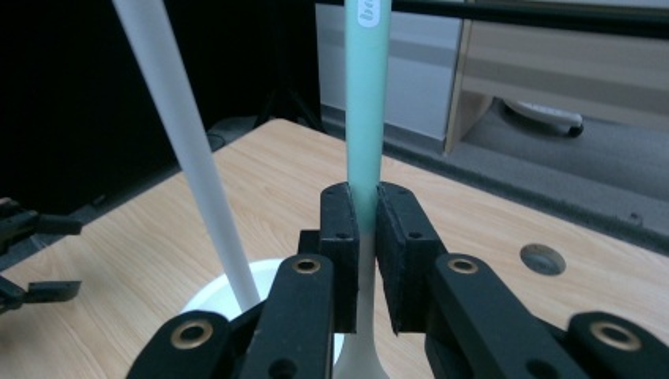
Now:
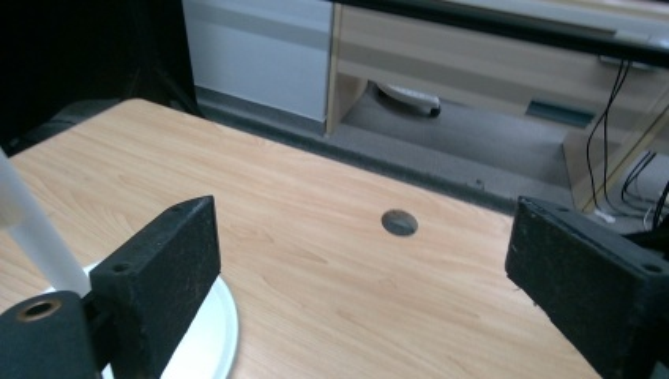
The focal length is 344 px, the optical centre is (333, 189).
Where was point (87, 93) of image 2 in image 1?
[233, 112]
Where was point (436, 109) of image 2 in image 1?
[577, 128]
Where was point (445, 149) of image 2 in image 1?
[588, 174]
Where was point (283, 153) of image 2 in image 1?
[411, 175]
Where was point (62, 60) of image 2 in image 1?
[218, 85]
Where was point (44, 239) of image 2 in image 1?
[232, 244]
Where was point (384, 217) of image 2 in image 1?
[523, 251]
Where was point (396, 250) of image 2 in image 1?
[538, 290]
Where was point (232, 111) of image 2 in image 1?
hidden
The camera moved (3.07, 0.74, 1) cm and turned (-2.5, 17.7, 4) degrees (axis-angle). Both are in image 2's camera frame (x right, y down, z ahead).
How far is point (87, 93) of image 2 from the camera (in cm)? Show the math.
In image 1: (233, 112)
Lens distortion: small
With the camera's turn undone = (233, 112) rotated by (2.5, -17.7, -4) degrees = (93, 95)
Disparity in x = 93 - 87 = 6 px, too small to triangulate
Estimated depth ≈ 157.4 cm
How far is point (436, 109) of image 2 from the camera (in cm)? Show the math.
In image 1: (577, 128)
Lens distortion: small
With the camera's turn undone = (577, 128) rotated by (2.5, -17.7, -4) degrees = (439, 111)
Disparity in x = 439 - 436 = 3 px, too small to triangulate
Estimated depth ≈ 186.4 cm
